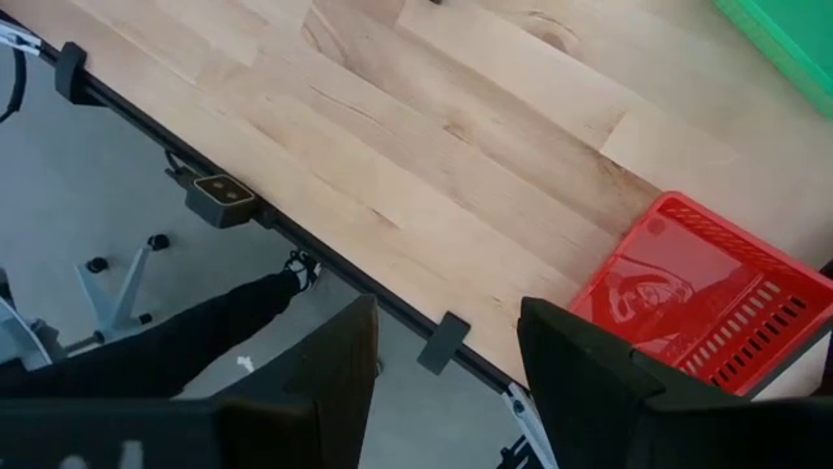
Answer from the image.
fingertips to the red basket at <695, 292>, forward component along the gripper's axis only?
17.9 centimetres
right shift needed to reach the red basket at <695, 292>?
Yes
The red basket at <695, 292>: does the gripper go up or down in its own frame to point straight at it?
Down
